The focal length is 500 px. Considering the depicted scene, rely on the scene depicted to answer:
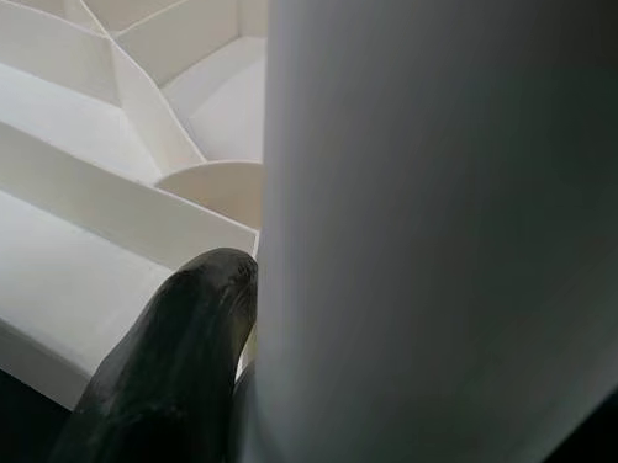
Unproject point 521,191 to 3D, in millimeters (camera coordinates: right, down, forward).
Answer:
(19, -4, 44)

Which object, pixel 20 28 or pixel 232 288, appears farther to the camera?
pixel 20 28

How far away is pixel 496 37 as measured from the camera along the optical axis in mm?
39

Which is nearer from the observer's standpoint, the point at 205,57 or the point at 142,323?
the point at 142,323

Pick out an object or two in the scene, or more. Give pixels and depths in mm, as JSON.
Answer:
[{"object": "leg", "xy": [442, 205], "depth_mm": 46}]

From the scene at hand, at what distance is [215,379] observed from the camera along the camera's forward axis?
2.49 inches

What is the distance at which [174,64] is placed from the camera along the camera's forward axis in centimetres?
21.4

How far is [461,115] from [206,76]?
18.6 cm

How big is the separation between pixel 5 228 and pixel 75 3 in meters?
0.14

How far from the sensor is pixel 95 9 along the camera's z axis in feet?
0.75

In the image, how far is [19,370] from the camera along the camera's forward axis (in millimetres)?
122

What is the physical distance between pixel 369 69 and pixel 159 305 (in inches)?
1.69

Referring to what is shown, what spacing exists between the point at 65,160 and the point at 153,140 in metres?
0.04

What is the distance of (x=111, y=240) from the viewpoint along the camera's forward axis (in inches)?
5.65

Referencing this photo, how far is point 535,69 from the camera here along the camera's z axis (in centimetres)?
3.9

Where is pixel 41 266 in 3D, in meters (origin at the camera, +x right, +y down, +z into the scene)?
(-0.074, 0.010, 0.135)

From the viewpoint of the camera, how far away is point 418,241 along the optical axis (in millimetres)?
48

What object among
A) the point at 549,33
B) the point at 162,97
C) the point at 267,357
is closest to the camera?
the point at 549,33
